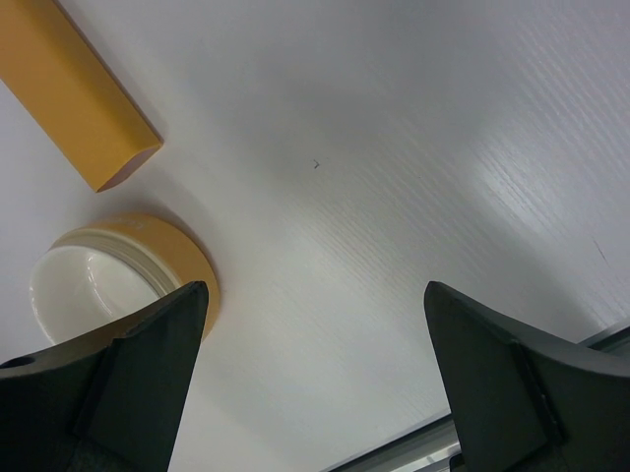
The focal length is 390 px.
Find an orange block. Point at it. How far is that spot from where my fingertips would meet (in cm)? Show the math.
Where the fingertips would meet: pixel (314, 290), depth ~ 14.9 cm
Orange block: pixel (51, 69), depth ~ 21.4 cm
Forward = object depth - fingertip depth = 21.4 - 14.9 = 6.5 cm
Right of the fingertips ~ -14.8 cm
Down from the fingertips ~ -11.5 cm
Straight-line distance = sqrt(forward**2 + right**2 + down**2) = sqrt(6.5**2 + (-14.8)**2 + (-11.5)**2) = 19.8 cm
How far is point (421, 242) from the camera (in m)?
0.23
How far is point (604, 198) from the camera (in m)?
0.20
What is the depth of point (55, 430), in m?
0.06
